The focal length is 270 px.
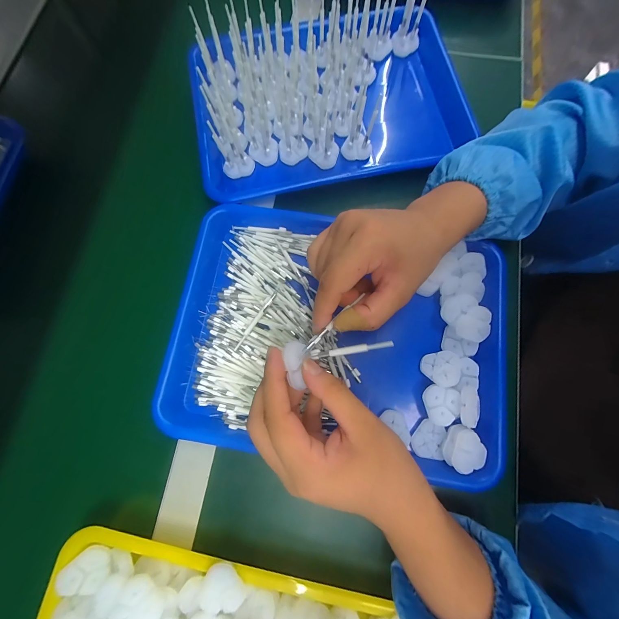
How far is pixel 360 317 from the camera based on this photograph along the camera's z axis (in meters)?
0.210

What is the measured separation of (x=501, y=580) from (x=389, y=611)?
9.3cm

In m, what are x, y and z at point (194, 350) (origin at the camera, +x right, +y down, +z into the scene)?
(-0.122, 0.044, 0.290)

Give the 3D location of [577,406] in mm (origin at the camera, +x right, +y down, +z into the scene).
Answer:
(254, 92, 259)

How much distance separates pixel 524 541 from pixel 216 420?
0.311m

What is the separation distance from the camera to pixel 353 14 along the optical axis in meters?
0.339

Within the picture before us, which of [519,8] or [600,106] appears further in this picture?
[519,8]

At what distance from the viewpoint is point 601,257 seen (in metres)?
0.231

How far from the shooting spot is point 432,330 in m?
0.306

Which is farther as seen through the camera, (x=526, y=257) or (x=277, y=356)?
(x=526, y=257)

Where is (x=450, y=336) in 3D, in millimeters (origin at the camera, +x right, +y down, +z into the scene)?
(148, 28, 288)

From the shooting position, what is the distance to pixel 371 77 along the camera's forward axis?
0.371m

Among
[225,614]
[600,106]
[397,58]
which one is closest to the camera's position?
[225,614]

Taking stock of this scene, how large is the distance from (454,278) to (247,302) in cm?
22.3

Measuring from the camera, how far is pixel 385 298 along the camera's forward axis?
21.2 centimetres

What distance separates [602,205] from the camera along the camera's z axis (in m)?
0.251

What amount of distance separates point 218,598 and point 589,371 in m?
0.387

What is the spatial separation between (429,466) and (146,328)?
4.128ft

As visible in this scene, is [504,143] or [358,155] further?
[358,155]

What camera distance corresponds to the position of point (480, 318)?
272 mm

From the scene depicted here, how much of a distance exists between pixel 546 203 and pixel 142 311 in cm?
133.2

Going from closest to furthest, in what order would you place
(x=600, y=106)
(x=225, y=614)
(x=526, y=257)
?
(x=225, y=614), (x=600, y=106), (x=526, y=257)

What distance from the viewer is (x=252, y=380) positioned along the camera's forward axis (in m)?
0.274
